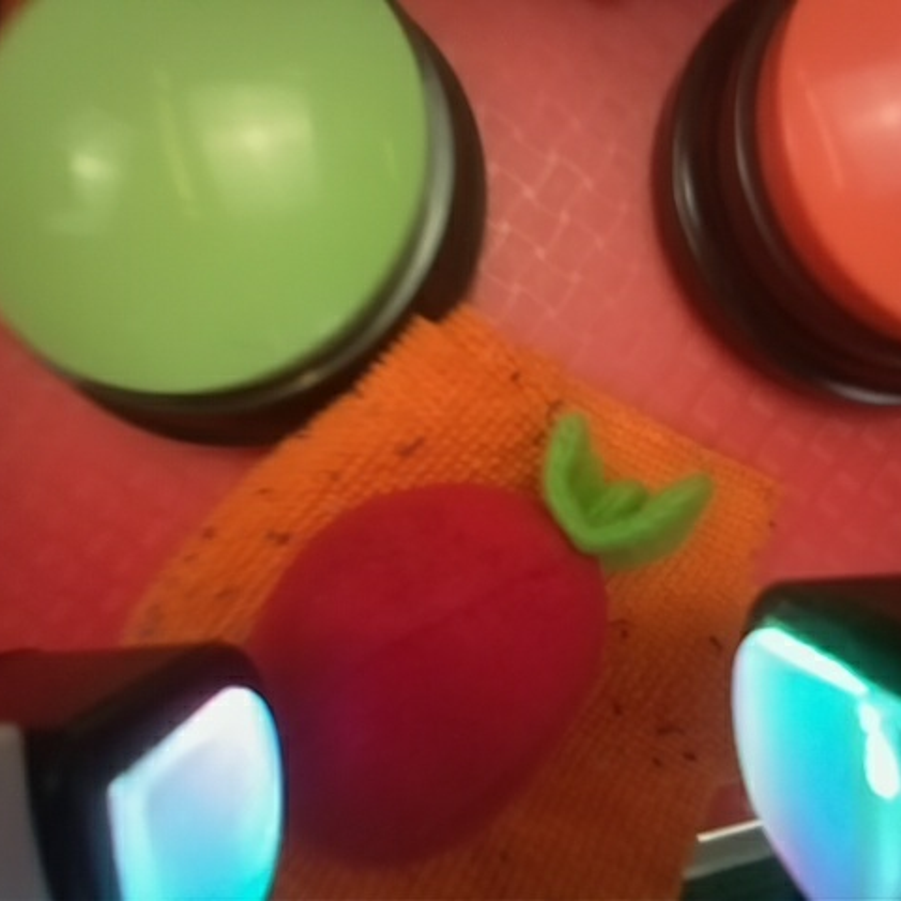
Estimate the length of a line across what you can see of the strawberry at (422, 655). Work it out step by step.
True size ≈ 6.5 cm
Endpoints: (310, 839), (569, 417)
Size in pixels = sqrt((569 - 310)^2 + (839 - 417)^2) = 495 px
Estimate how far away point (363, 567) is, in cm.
7.5
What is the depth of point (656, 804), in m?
0.101
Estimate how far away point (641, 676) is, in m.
0.104
